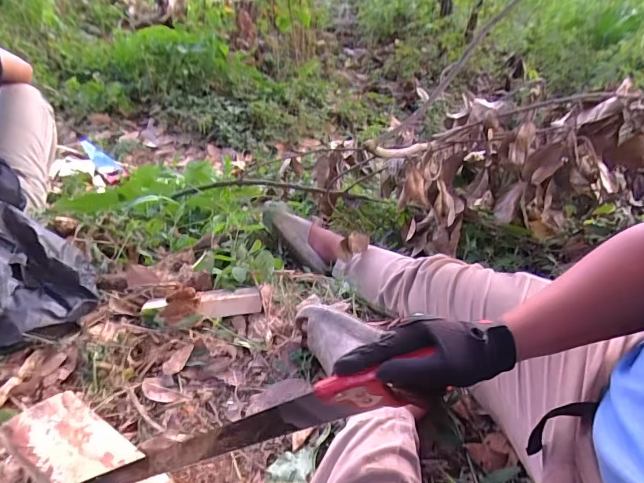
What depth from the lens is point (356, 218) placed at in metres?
1.316

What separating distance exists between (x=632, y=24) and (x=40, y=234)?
1.250 m

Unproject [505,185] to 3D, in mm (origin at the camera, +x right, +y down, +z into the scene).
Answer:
(501, -153, 1095)

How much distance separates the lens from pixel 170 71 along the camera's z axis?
8.549 feet

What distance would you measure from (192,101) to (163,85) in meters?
0.221

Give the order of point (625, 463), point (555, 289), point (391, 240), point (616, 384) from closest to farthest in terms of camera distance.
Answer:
point (625, 463), point (616, 384), point (555, 289), point (391, 240)

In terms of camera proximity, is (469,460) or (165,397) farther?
(165,397)

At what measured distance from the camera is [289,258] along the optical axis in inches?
44.68

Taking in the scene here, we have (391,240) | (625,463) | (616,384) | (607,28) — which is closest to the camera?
(625,463)

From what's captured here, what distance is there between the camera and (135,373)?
708 millimetres

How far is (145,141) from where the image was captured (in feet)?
7.353

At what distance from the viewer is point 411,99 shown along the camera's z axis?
2.542 m

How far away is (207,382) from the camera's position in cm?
70.2

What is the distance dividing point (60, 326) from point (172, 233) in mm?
400

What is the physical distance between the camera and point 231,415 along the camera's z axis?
64.1 cm

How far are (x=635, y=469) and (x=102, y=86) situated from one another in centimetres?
289.9

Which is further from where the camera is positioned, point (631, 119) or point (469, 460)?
point (631, 119)

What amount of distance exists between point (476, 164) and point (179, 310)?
32.57 inches

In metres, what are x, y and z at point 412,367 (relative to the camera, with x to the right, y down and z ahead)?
(0.094, 0.131, 0.418)

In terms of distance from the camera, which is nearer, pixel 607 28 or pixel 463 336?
pixel 463 336

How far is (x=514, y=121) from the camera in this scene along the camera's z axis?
0.864 meters

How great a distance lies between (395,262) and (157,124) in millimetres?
1946

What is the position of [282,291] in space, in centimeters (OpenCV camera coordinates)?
(-9.2, 11.7, 95.9)
